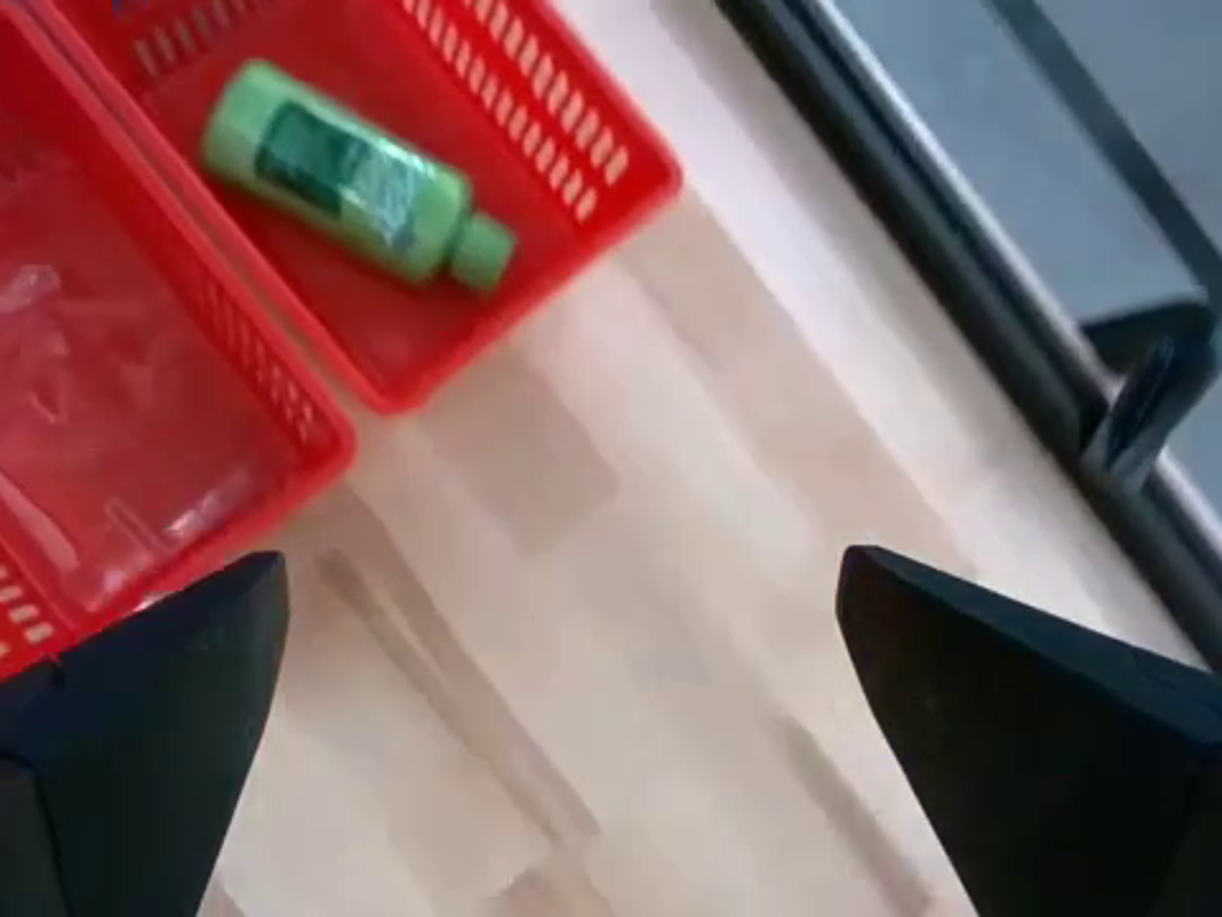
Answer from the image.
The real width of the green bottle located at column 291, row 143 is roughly 1.4 in.
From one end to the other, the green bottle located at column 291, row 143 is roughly 3.8 in.
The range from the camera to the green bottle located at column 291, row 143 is 9.6 in.
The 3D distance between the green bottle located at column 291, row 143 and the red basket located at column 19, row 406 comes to 4.5 in.
